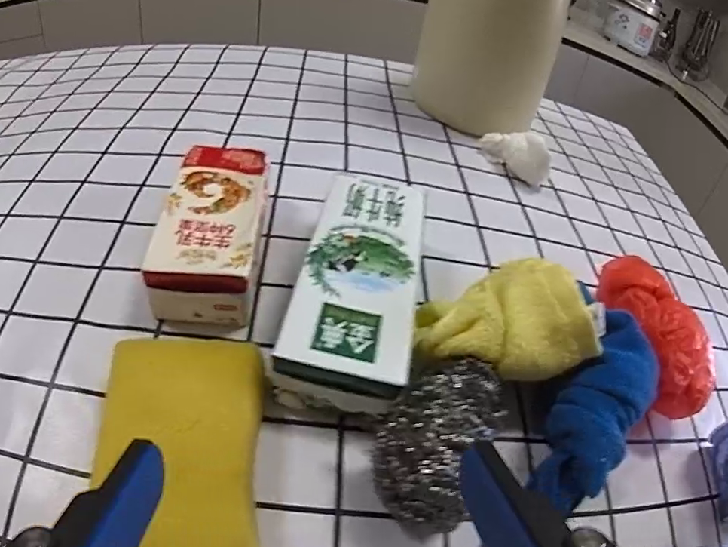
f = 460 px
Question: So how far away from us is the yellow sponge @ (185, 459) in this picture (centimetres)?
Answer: 15.9 cm

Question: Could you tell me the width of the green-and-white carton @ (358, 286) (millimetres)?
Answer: 53 mm

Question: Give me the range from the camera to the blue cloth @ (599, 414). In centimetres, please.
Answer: 16.4 cm

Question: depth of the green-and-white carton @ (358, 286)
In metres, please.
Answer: 0.201 m

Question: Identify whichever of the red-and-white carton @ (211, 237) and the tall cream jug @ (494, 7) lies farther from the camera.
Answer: The tall cream jug

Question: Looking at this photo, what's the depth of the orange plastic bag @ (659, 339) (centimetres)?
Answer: 18.9 cm

